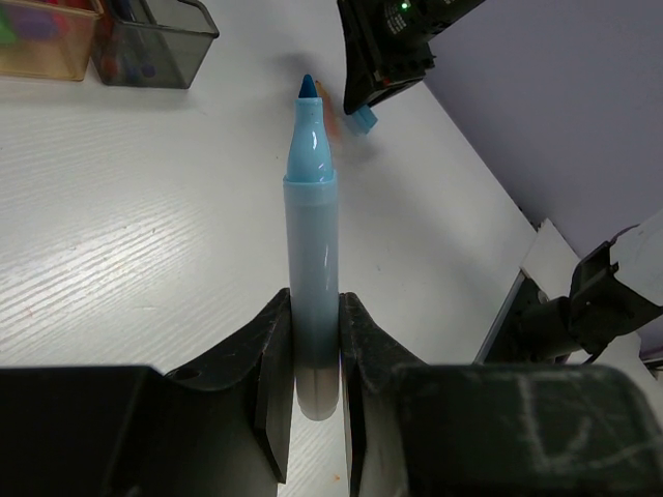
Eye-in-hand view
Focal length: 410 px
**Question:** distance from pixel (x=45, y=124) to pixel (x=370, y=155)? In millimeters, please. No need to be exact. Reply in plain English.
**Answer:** I get 319 millimetres.

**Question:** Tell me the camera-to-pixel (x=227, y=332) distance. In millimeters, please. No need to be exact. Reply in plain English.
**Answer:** Roughly 282 millimetres from the viewpoint.

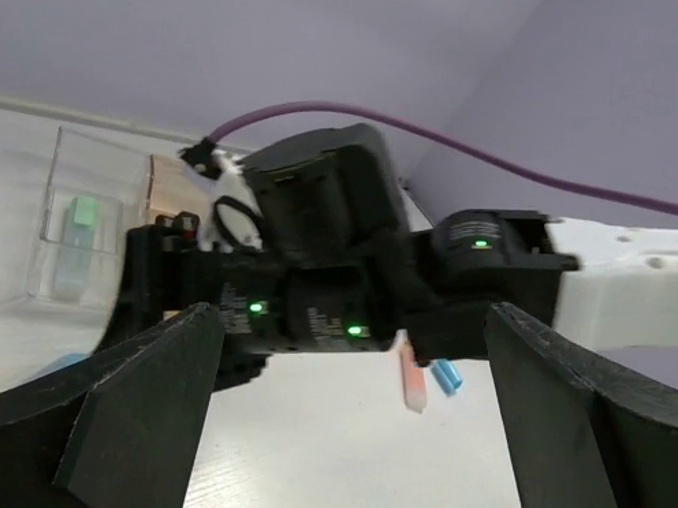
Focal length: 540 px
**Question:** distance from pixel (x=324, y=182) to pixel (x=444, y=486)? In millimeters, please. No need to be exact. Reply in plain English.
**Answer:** I get 384 millimetres.

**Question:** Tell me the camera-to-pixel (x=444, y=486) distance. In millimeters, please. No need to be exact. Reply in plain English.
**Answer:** Roughly 509 millimetres from the viewpoint.

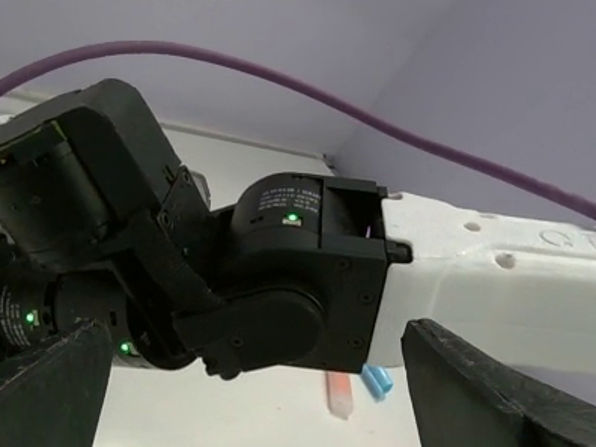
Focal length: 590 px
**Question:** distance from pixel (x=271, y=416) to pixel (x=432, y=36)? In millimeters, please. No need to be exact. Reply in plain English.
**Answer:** I get 690 millimetres.

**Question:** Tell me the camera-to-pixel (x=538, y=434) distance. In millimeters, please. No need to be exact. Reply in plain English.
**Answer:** Roughly 75 millimetres from the viewpoint.

